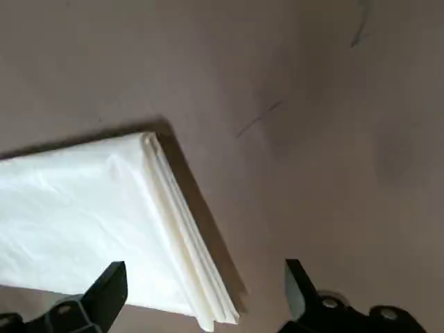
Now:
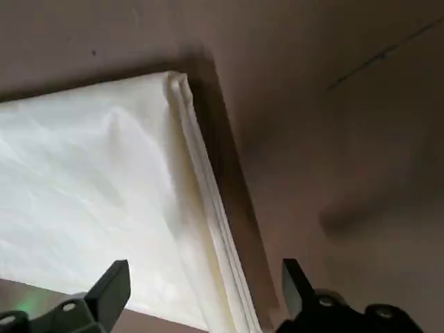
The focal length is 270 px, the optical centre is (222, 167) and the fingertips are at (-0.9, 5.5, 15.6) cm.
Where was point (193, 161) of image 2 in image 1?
[163, 184]
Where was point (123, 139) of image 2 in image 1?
[120, 172]
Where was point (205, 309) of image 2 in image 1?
[190, 298]
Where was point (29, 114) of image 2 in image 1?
[59, 159]
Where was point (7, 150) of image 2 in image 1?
[43, 183]
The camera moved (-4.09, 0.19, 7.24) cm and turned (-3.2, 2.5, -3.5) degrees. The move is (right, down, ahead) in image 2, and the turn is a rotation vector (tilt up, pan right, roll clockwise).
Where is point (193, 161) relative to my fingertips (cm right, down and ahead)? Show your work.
Match in image 1: (163, 184)
Lens distortion: small
Corrected for the turn = (163, 184) rotated by (3.2, -2.5, 3.5) degrees = (150, 165)
Disparity in x = 150 − 193 = -43 px
Pixels from centre = 150 − 222 = -72 px
Depth = (focal length × move right − pixels from centre × move ahead) ÷ disparity = (270 × (-4.09) − (-72) × 7.24) ÷ (-43) = (-1104.3 − (-521.28)) ÷ (-43) = -583.02 ÷ (-43) = 13.6 cm
Right of the camera = (x − centre x) × depth ÷ focal length = (193 − 222) × 13.6 ÷ 270 = -1.5 cm
Down from the camera = (y − centre y) × depth ÷ focal length = (161 − 167) × 13.6 ÷ 270 = -0.3 cm
From the fingertips = (right, down, depth) − fingertips = (-1.5, -0.3, 13.6) − (-0.9, 5.5, 15.6) = (-0.6, -5.8, -2.0) cm
Between the fingers? no
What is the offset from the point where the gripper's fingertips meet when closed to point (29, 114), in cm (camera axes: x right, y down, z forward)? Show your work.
Match in image 1: (59, 159)
Lens distortion: small
Corrected for the turn = (59, 159) rotated by (3.2, -2.5, 3.5) degrees = (43, 133)
Disparity in y = 133 − 114 = 19 px
Pixels from centre = 133 − 167 = -34 px
Depth = (focal length × move down − pixels from centre × move ahead) ÷ disparity = (270 × 0.19 − (-34) × 7.24) ÷ 19 = (51.3 − (-246.16)) ÷ 19 = 297.46 ÷ 19 = 15.7 cm
Right of the camera ≈ -11.4 cm
Down from the camera ≈ -3.1 cm
From the fingertips = (right, down, depth) − fingertips = (-11.4, -3.1, 15.7) − (-0.9, 5.5, 15.6) = (-10.5, -8.6, 0.1) cm
Between the fingers? no
